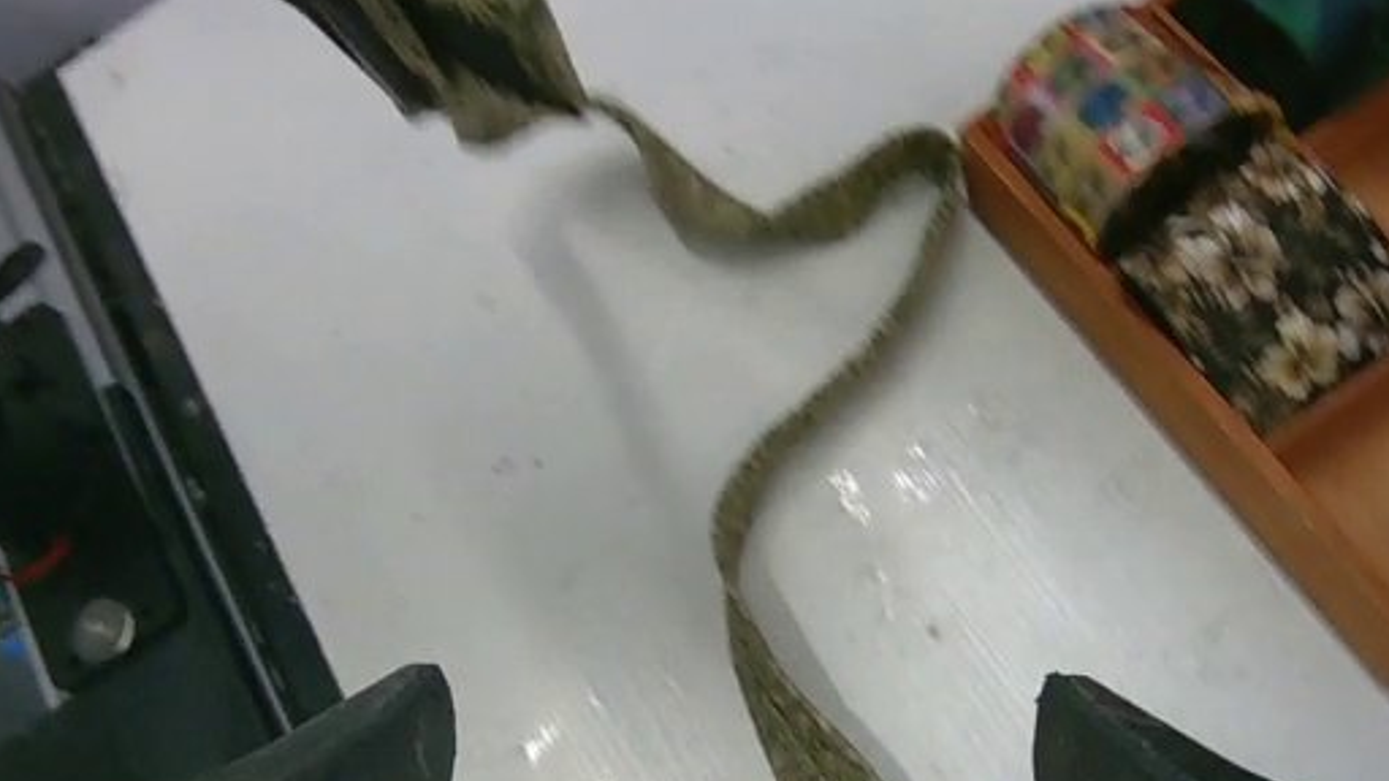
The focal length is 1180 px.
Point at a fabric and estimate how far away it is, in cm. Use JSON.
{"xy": [1273, 277], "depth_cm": 39.6}
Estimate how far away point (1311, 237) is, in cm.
39.3
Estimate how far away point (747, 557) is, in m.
0.482
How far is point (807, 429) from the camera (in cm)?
49.0
